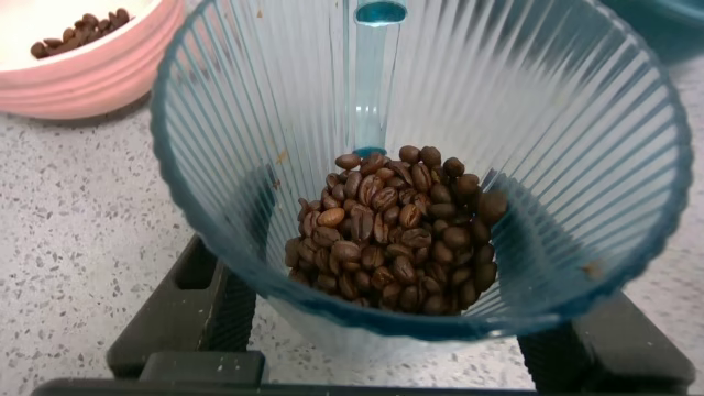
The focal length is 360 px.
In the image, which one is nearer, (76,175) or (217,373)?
(217,373)

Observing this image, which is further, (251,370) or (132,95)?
(132,95)

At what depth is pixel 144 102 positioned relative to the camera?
0.778 ft

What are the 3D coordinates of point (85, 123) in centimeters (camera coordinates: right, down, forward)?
(-16.8, -4.7, 22.7)

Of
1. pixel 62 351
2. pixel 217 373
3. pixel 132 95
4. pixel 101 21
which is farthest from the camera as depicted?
pixel 101 21

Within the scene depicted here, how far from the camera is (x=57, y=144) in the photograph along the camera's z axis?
0.218 metres

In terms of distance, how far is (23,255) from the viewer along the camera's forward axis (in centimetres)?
18.7

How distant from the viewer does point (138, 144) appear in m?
0.223

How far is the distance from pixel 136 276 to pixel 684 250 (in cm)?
32.1

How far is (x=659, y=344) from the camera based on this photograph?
6.8cm

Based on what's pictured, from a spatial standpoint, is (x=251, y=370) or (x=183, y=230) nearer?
(x=251, y=370)

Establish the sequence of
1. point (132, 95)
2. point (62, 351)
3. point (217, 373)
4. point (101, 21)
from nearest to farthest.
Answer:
point (217, 373) < point (62, 351) < point (132, 95) < point (101, 21)

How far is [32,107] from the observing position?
179 mm

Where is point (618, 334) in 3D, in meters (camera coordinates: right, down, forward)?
(0.055, 0.028, 0.070)

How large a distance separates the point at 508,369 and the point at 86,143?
276 millimetres

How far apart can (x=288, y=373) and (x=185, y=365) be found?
4.92 inches

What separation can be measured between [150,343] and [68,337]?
0.489ft

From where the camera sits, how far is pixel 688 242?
0.721 feet

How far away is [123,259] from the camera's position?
190mm

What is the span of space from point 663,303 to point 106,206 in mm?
324

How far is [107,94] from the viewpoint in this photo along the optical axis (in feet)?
0.613

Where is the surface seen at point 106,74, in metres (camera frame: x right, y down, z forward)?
(-0.119, -0.061, 0.175)
